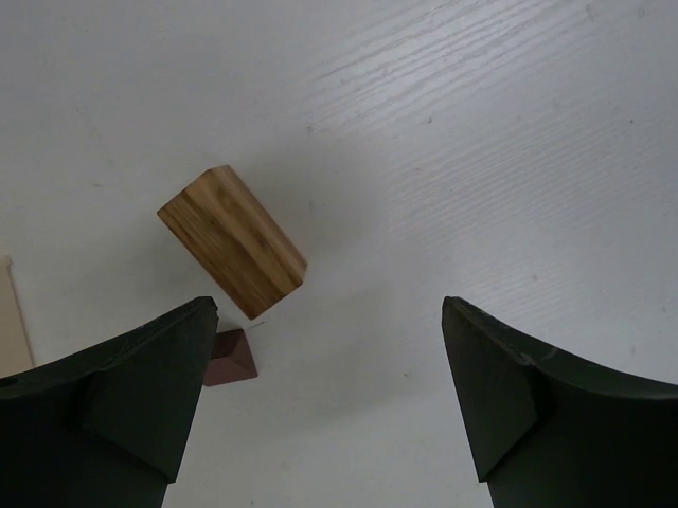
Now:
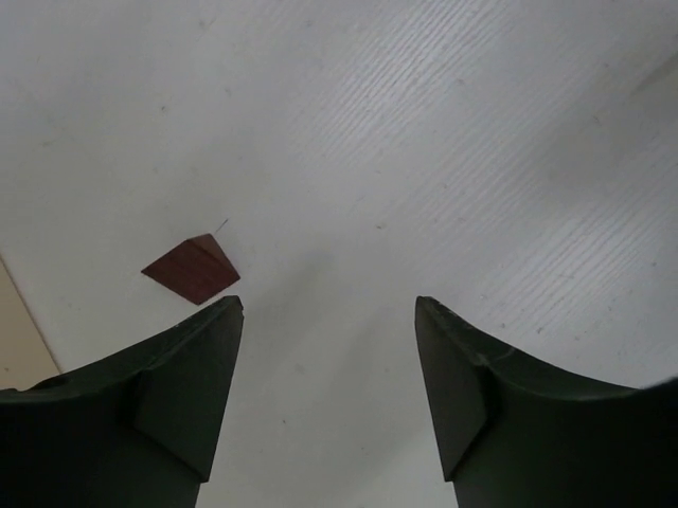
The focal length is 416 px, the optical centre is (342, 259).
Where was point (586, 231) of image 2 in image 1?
hidden
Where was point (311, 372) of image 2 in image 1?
[293, 471]
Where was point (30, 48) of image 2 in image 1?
[113, 86]
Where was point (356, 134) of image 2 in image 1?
[417, 292]
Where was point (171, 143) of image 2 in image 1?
hidden
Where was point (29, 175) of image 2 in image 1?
[69, 211]
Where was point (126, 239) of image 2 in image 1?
[154, 306]
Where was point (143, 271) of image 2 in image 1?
hidden
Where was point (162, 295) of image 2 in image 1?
hidden
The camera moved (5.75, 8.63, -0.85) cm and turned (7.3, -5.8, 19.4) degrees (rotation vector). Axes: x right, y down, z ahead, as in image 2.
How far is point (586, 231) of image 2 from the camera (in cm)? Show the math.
Same point in image 1: hidden, so can't triangulate
Depth ≈ 20.9 cm
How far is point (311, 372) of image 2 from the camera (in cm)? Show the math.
Same point in image 1: (293, 471)
Lens distortion: small
With the camera's turn undone = (293, 471) rotated by (-7.3, 5.8, -19.4) degrees = (421, 540)
Shift in y = 540 − 372 = 168 px
Pixels from centre = 540 − 259 = 281 px
Depth = (focal length × move down − pixels from centre × move ahead) ÷ shift = (416 × 8.63 − 281 × (-0.85)) ÷ 168 = (3590.08 − (-238.85)) ÷ 168 = 3828.93 ÷ 168 = 22.8 cm
